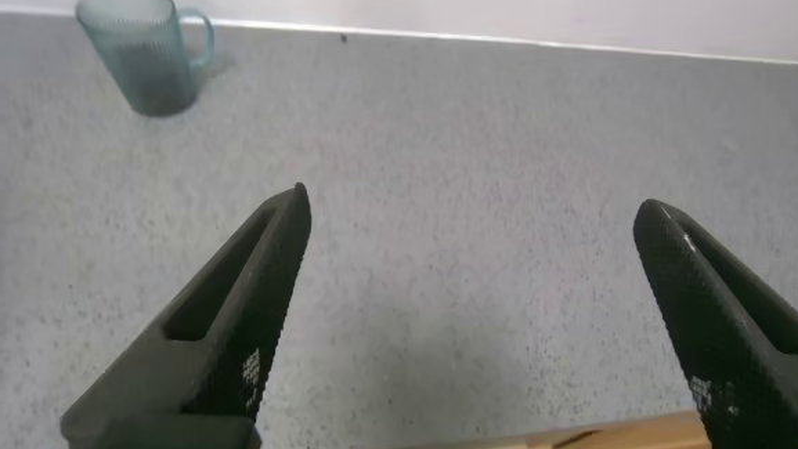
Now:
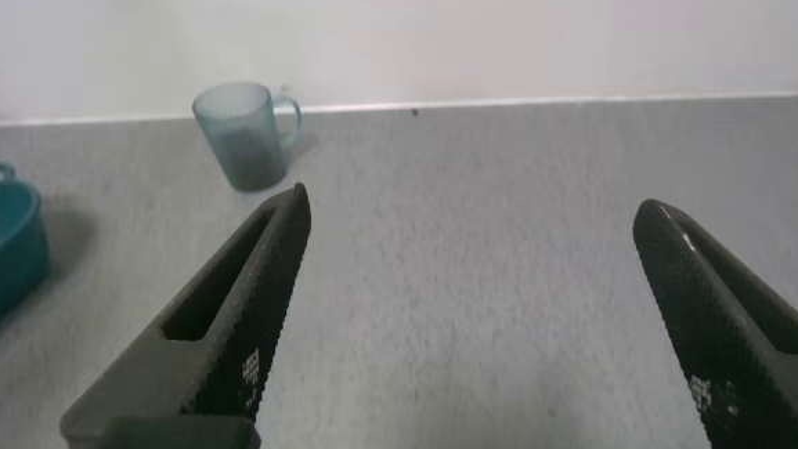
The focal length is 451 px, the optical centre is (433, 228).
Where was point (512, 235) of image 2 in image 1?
[436, 182]
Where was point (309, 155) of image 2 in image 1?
[223, 78]
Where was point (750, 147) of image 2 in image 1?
[665, 107]
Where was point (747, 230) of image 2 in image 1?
[650, 188]
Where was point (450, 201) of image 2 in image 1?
[376, 141]
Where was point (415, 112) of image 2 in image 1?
[344, 38]
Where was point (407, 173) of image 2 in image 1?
[332, 107]
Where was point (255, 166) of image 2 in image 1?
[159, 88]
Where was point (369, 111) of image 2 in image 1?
[293, 31]
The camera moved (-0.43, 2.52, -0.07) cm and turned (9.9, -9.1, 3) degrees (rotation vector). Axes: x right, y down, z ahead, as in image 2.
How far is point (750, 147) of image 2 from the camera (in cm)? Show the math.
Match in image 1: (665, 107)
Lens distortion: small
Without the rotation = (665, 107) rotated by (-9.9, 9.1, -3) degrees = (749, 165)
Parallax in y = 165 - 147 = 18 px
Pixels from centre = 165 - 228 = -63 px
Depth = (focal length * move down - pixels from centre * move ahead) / parallax = (451 * 2.52 - (-63) * (-0.07)) / 18 = (1136.52 - 4.41) / 18 = 1132.11 / 18 = 62.9 cm
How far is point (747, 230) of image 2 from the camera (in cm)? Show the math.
Match in image 1: (650, 188)
Lens distortion: small
Without the rotation = (650, 188) rotated by (-9.9, 9.1, -3) degrees = (745, 252)
Parallax in y = 252 - 230 = 22 px
Pixels from centre = 252 - 228 = 24 px
Depth = (focal length * move down - pixels from centre * move ahead) / parallax = (451 * 2.52 - 24 * (-0.07)) / 22 = (1136.52 - (-1.68)) / 22 = 1138.2 / 22 = 51.7 cm
